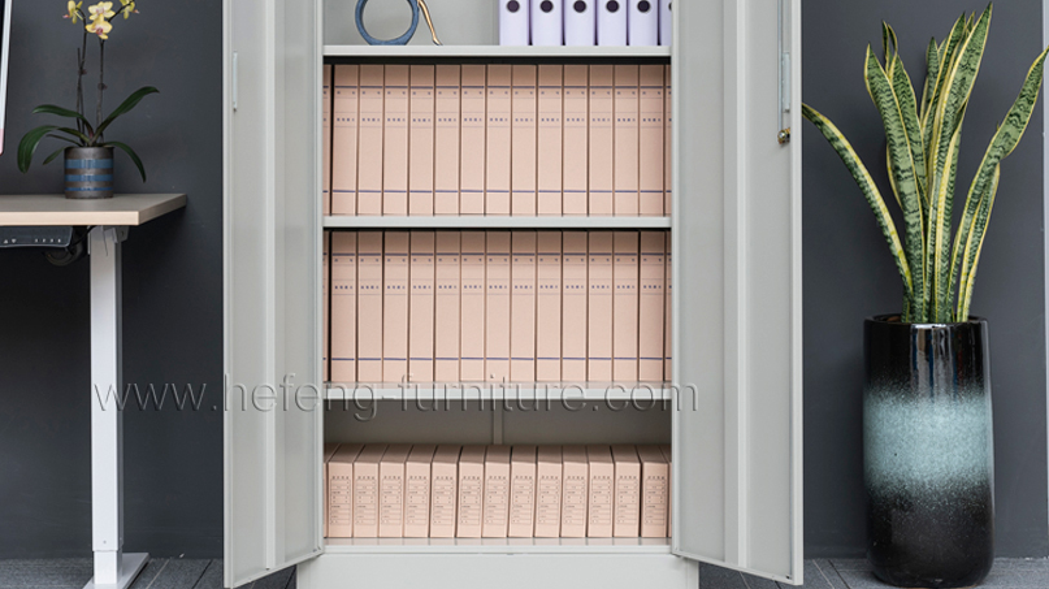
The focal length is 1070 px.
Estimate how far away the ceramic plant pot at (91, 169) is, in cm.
234.6
